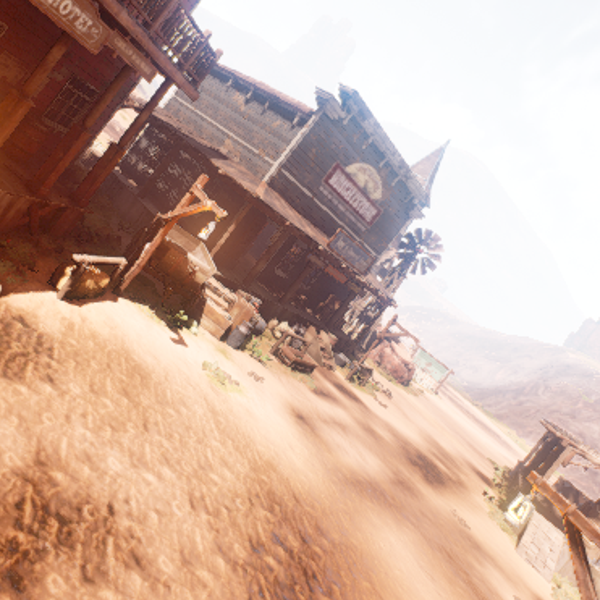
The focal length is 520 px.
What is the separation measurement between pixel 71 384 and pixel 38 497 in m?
2.30

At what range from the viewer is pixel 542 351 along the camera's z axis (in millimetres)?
82244

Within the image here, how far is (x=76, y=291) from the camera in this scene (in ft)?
31.9

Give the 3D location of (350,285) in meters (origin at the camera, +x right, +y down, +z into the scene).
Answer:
(2.08, -0.76, 22.19)

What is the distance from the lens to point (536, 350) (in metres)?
83.3

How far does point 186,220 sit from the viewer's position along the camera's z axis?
19577 millimetres

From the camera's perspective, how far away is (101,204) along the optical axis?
17.1 meters

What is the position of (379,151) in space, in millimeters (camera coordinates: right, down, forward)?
(3329, -6383, 21373)

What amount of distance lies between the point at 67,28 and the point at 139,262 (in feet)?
18.0

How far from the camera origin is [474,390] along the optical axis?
69.2 metres

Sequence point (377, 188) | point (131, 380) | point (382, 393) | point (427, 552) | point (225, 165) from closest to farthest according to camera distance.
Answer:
point (131, 380) → point (427, 552) → point (225, 165) → point (377, 188) → point (382, 393)

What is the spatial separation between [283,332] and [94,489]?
10.9 metres

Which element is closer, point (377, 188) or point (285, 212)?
point (285, 212)

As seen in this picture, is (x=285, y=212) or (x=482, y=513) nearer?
(x=285, y=212)

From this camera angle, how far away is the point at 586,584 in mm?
6861

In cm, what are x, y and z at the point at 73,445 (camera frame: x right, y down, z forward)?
(-276, 171, 649)

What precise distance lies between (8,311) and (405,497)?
1052 cm

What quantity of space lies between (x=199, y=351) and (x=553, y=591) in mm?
11892

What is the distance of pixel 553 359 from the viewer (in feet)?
262

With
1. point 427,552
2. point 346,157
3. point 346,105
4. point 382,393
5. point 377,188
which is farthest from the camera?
point 382,393

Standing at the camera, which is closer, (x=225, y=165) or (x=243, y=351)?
(x=243, y=351)

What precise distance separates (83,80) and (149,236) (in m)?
4.56

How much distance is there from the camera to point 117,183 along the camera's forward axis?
1930cm
